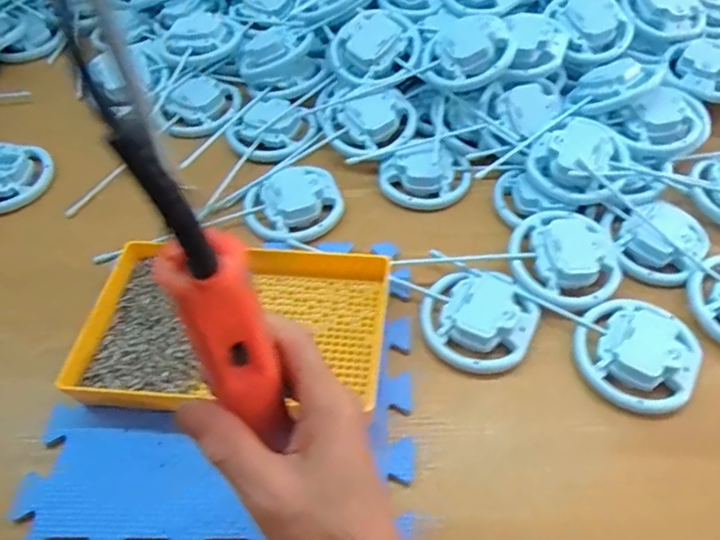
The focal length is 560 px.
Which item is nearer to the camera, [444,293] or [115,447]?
[115,447]

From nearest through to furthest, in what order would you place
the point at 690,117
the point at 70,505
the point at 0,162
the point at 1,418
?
the point at 70,505 → the point at 1,418 → the point at 690,117 → the point at 0,162

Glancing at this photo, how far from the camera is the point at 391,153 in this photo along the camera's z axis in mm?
611

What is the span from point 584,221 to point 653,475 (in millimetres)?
233

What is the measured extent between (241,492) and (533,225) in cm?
38.0

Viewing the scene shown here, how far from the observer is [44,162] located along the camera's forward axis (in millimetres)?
660

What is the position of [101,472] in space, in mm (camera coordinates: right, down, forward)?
(-194, 153, 437)

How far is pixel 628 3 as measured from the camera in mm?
661

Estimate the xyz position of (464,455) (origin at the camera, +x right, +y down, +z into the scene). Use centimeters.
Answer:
(8.4, 14.7, 43.6)

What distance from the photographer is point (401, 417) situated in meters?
0.45

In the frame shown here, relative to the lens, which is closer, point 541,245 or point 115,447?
point 115,447

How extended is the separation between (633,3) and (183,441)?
2.278ft

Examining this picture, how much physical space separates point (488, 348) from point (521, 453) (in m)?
0.09

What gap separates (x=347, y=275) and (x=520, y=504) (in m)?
0.24

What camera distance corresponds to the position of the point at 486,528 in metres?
0.40

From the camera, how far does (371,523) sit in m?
0.26

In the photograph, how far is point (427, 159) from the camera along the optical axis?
59.0cm

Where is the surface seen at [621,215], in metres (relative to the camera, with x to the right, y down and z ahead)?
(0.268, -0.056, 0.551)

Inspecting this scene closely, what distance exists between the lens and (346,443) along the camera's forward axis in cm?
26.5

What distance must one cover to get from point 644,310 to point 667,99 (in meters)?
0.26

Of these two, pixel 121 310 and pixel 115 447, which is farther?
pixel 121 310

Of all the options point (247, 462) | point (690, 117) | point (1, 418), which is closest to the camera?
point (247, 462)

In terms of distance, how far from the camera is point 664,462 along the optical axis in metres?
0.42
